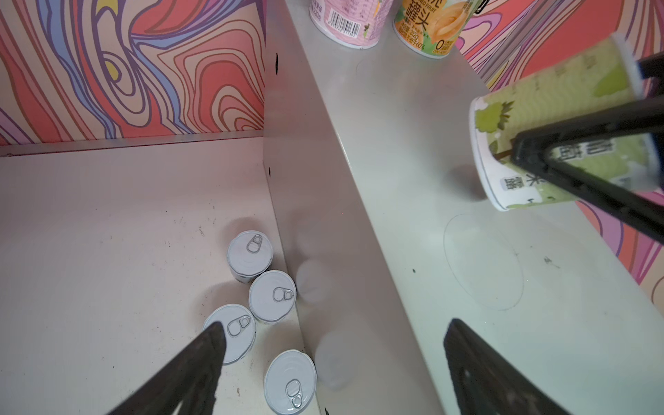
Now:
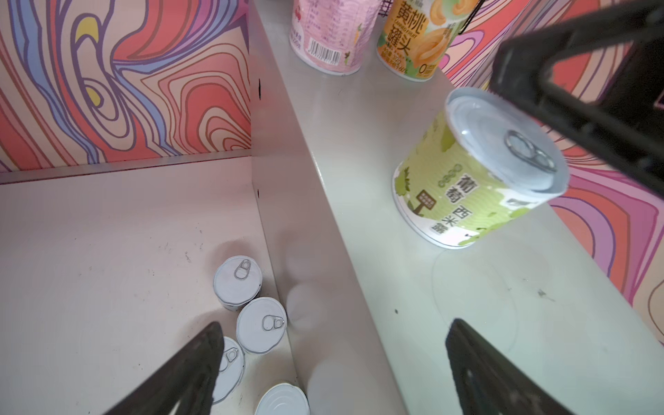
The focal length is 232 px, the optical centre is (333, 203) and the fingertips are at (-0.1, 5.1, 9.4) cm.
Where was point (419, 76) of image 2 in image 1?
[436, 53]
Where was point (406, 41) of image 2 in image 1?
[425, 15]
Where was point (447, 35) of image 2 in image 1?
[466, 9]
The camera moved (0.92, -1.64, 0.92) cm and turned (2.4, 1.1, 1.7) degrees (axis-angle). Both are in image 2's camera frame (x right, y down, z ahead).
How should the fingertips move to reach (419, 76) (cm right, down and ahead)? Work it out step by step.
Match in image 1: (436, 53)
Lens distortion: small, but non-square pixels can throw off triangulation
Estimated depth ~ 25.4 cm
Right of the camera ~ 9.4 cm
Down from the camera ~ -13.0 cm
Offset = (right, down, depth) - fingertips = (9.4, -13.0, 25.4) - (-0.1, 5.1, 9.4) = (9.5, -18.1, 16.0) cm
Between the fingers? no
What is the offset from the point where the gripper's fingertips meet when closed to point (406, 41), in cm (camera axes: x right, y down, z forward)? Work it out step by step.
Match in image 1: (425, 15)
Lens distortion: small, but non-square pixels can throw off triangulation
Estimated depth ~ 23.1 cm
Right of the camera ~ 7.3 cm
Down from the camera ~ -15.1 cm
Offset = (right, down, depth) - fingertips = (7.3, -15.1, 23.1) - (-0.1, 5.1, 9.4) = (7.4, -20.2, 13.7) cm
Between the fingers? no
